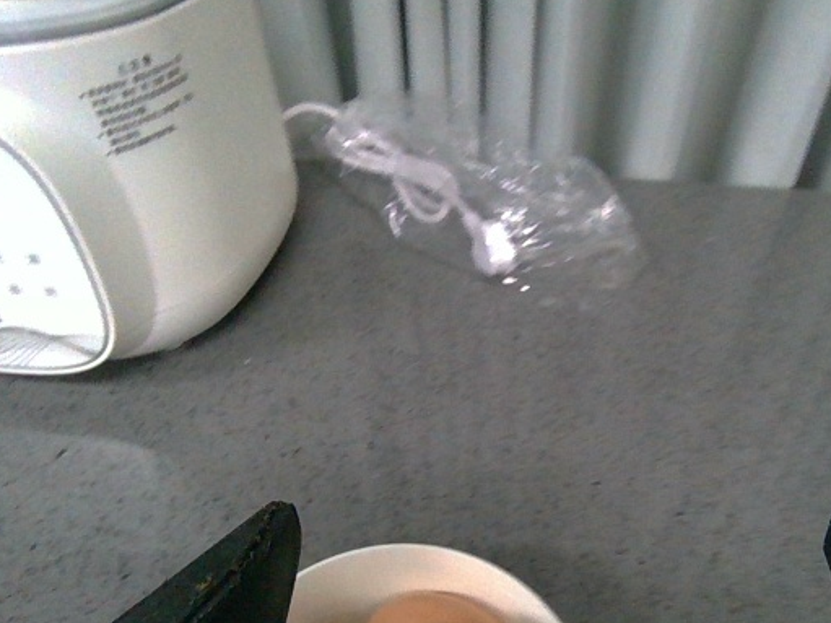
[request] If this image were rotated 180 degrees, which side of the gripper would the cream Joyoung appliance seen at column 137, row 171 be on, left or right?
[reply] right
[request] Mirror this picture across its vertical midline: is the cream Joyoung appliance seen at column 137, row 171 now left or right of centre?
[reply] right
